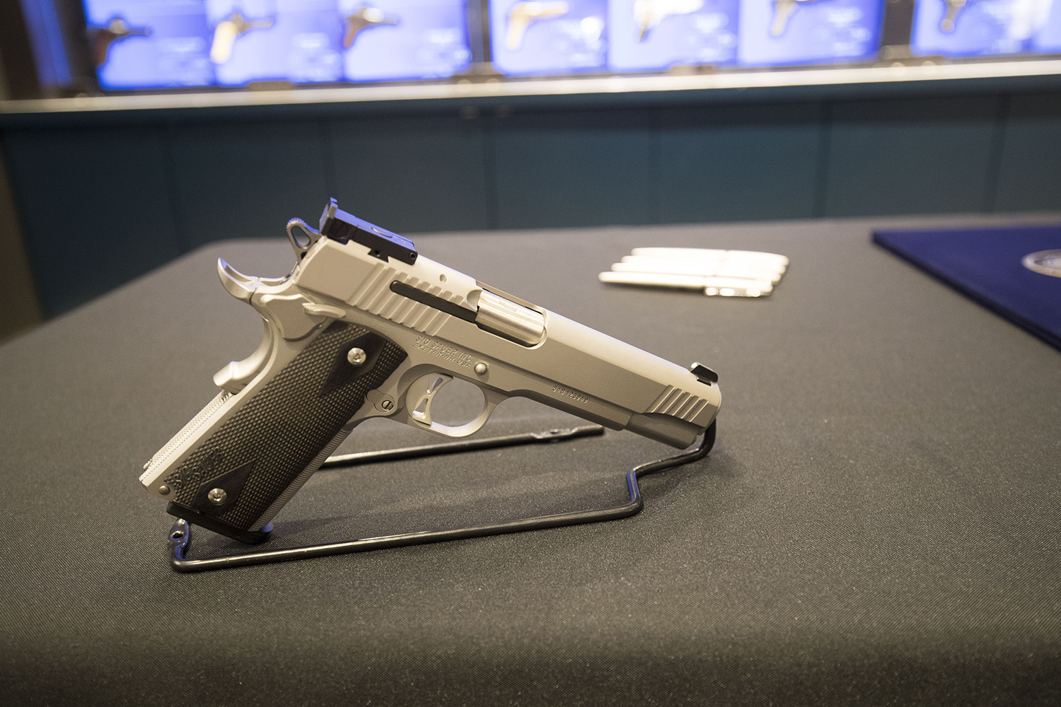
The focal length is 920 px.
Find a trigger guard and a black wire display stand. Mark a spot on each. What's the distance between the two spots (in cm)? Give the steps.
Trigger guard: at (468, 425), depth ~ 39.8 cm
Black wire display stand: at (449, 533), depth ~ 38.0 cm
Offset across the image ~ 4.4 cm
Depth offset = 39.8 - 38.0 = 1.8 cm
Straight-line distance = sqrt(offset across the image**2 + depth offset**2) = sqrt(4.4**2 + 1.8**2) = 4.8 cm
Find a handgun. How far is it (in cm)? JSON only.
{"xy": [395, 369], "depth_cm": 37.9}
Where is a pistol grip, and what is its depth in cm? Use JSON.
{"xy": [281, 431], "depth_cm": 36.7}
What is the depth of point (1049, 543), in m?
0.367
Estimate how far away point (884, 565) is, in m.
0.358
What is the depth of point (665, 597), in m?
0.346
